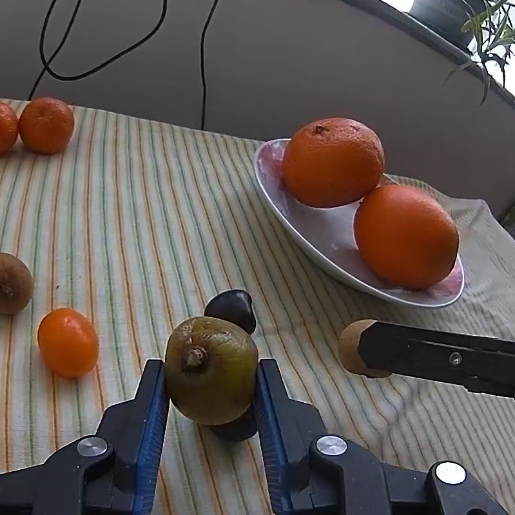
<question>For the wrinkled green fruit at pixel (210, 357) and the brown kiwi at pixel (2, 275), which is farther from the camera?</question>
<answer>the brown kiwi</answer>
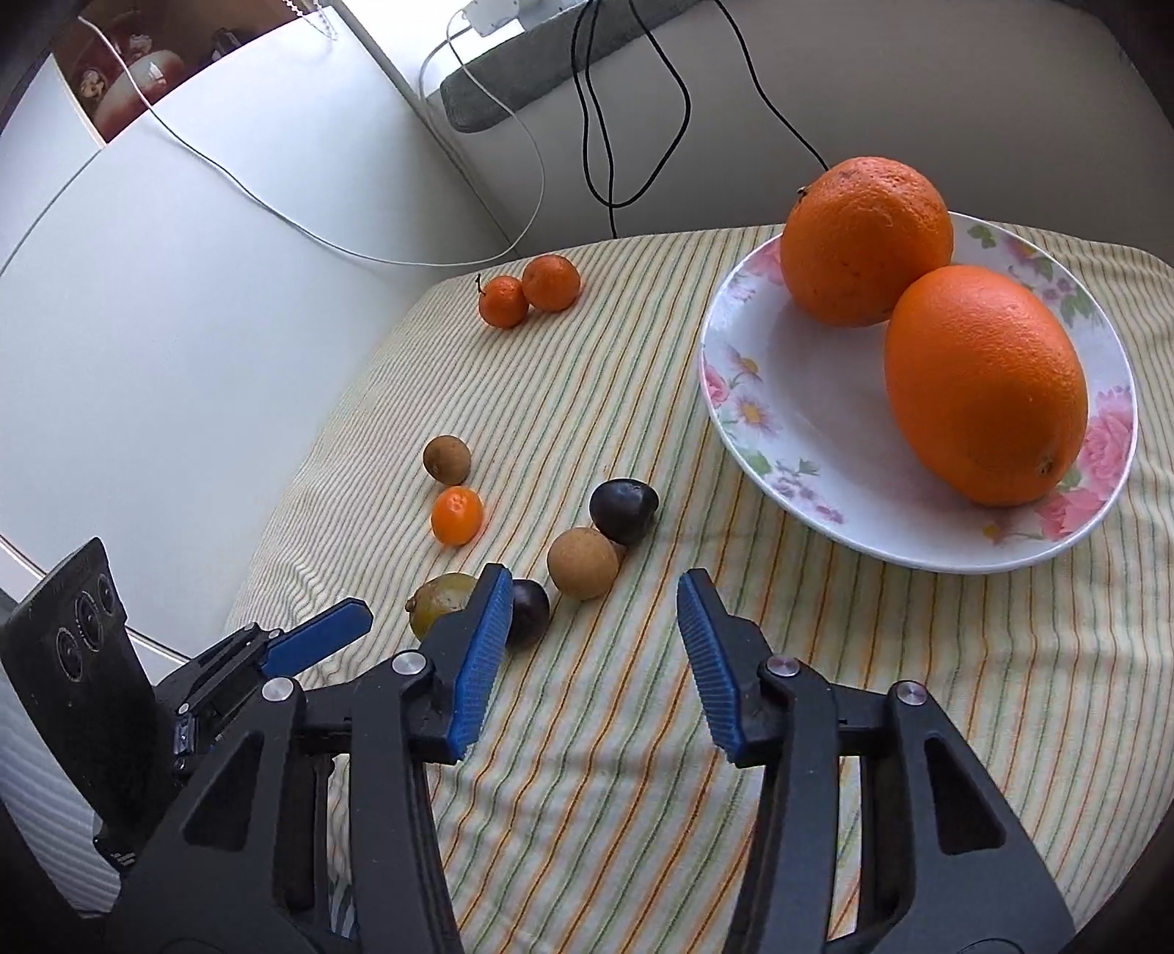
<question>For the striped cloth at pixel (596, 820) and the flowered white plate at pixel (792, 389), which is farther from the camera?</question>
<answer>the flowered white plate</answer>
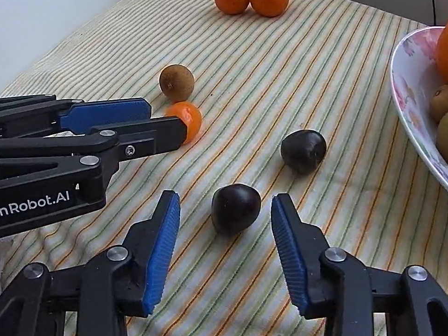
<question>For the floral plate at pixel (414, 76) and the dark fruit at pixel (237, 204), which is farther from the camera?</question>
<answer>the floral plate</answer>
